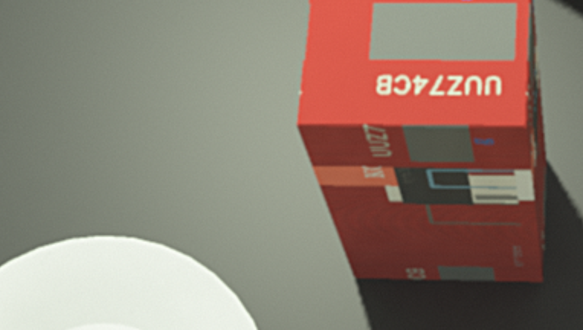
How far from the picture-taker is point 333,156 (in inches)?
27.47

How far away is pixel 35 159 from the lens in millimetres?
881

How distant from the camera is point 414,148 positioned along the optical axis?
2.244 ft

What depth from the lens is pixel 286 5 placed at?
35.23 inches

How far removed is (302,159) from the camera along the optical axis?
0.855 meters

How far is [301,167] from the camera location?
2.801 feet
